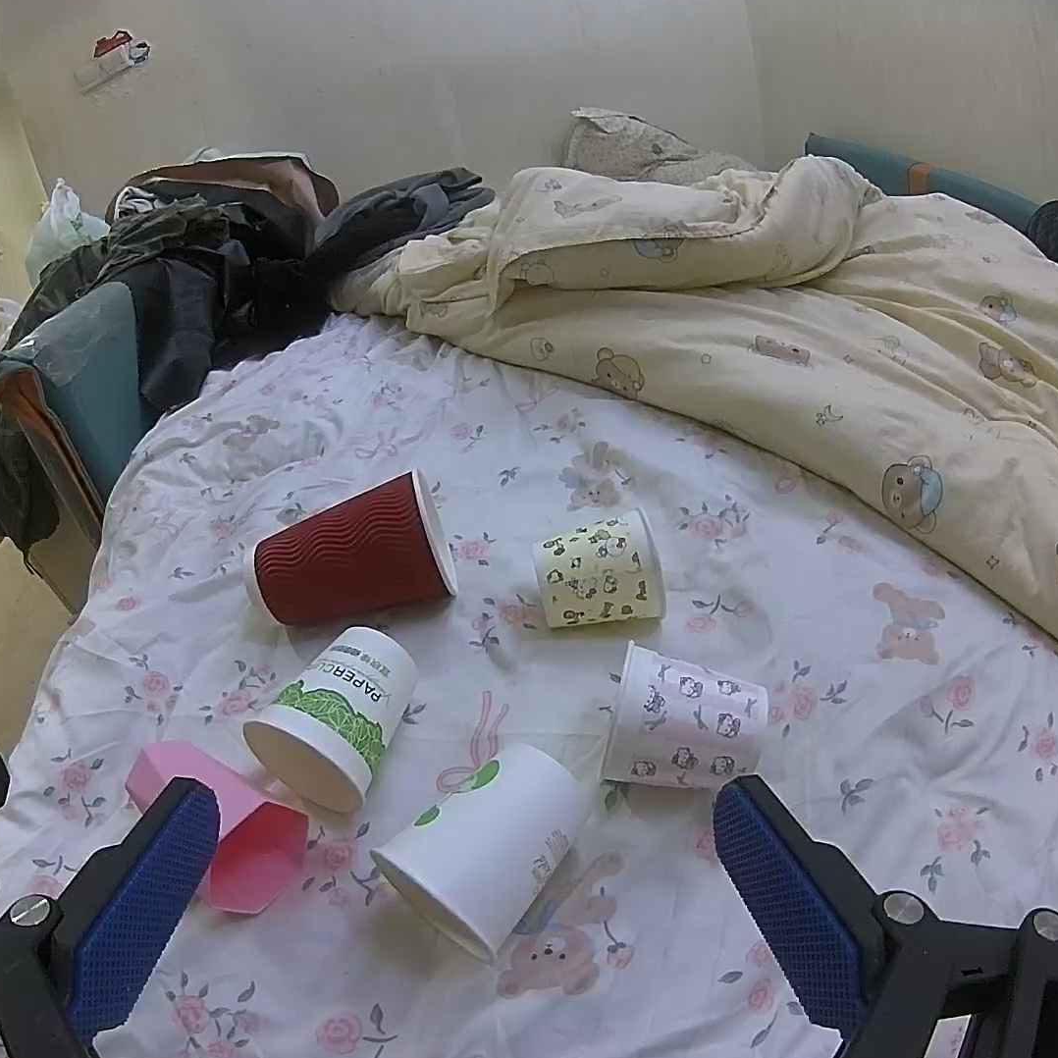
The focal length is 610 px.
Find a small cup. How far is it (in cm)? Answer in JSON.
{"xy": [323, 735], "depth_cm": 26.7}
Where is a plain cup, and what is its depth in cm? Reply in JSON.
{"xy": [476, 859], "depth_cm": 21.6}
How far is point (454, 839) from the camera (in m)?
0.222
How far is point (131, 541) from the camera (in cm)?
48.6
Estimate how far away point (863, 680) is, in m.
0.280
